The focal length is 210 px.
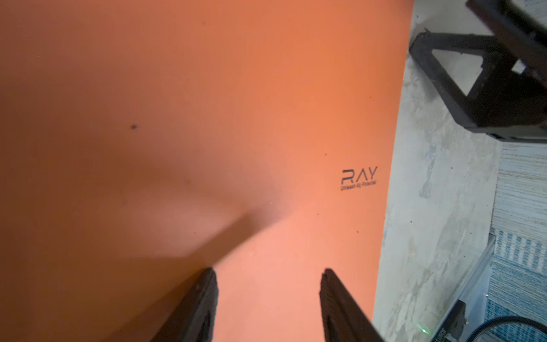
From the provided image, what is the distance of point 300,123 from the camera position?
109 mm

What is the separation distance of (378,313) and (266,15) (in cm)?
25.5

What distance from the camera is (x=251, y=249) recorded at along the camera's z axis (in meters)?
0.107

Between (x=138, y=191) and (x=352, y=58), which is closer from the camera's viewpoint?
(x=138, y=191)

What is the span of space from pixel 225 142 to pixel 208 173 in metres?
0.014

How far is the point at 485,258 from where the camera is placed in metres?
0.457

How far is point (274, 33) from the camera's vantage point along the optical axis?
0.301 ft

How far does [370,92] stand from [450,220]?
0.858ft

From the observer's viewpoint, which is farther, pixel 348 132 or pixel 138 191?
pixel 348 132

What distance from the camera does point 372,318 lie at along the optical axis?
0.689 ft

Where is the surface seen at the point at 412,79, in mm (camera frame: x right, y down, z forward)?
(117, -72, 175)

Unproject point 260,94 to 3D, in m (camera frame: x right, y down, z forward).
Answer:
(-0.006, -0.032, 0.093)

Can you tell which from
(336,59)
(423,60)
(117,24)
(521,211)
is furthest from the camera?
(521,211)

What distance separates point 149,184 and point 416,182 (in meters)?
0.236

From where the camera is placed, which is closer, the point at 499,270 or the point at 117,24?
the point at 117,24

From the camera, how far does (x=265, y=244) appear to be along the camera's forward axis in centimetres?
11.1

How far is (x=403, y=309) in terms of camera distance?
9.99 inches

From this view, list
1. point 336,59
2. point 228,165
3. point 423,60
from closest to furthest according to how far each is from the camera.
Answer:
1. point 228,165
2. point 336,59
3. point 423,60

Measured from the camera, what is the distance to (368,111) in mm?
142

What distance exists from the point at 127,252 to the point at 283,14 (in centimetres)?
10.9

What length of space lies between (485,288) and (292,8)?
70.4 centimetres

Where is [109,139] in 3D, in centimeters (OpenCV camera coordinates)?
(-5.2, -1.0, 6.7)

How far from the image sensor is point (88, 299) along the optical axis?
0.073m
